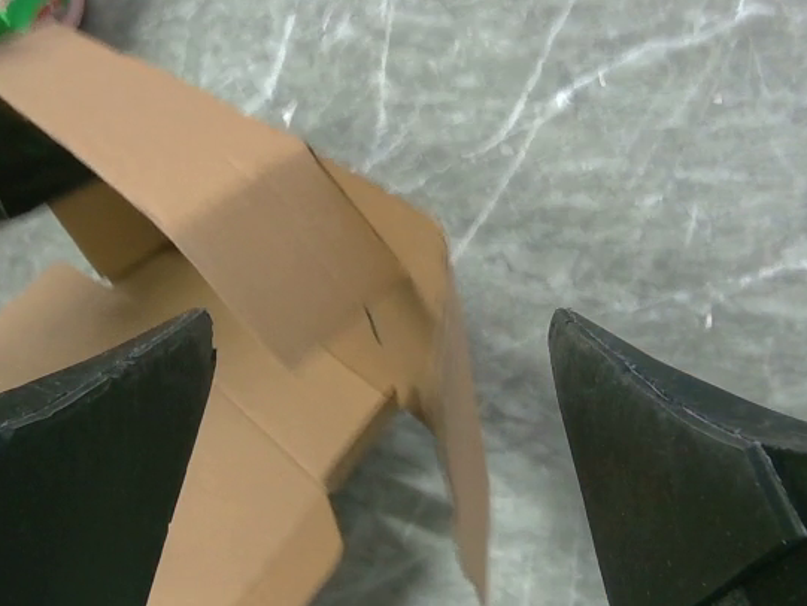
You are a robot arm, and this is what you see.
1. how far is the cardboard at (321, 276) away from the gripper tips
~0.050 m
